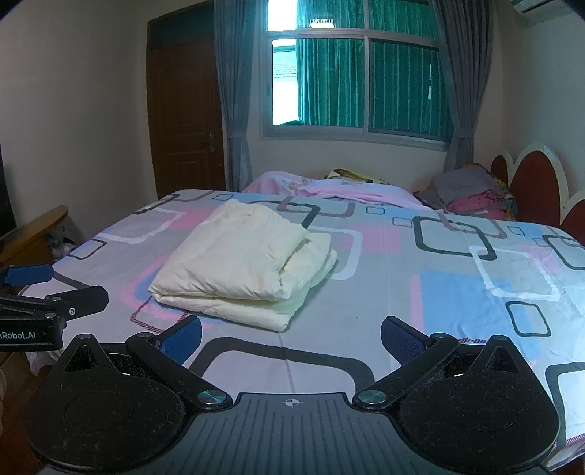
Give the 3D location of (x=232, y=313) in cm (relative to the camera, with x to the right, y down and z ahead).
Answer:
(-9.3, 9.3, 39.7)

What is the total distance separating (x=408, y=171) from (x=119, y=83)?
2732mm

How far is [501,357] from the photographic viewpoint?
6.7cm

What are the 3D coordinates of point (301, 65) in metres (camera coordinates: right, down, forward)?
(0.064, -1.564, 1.909)

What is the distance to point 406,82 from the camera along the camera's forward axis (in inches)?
70.52

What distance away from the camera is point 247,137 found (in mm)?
2188

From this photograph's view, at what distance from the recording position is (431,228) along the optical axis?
29.26 inches

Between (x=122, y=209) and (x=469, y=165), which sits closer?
(x=469, y=165)

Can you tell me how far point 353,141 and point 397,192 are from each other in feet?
3.713

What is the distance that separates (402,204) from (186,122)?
210.8 cm

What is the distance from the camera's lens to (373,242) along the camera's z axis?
646mm

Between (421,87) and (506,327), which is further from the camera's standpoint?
(421,87)

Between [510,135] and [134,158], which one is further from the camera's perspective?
[134,158]

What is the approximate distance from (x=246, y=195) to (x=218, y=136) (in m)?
1.507

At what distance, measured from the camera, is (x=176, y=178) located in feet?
8.053

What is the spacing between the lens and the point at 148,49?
186.0 centimetres

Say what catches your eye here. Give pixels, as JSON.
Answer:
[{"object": "wooden chair", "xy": [29, 234]}]

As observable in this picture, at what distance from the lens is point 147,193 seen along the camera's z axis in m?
2.555
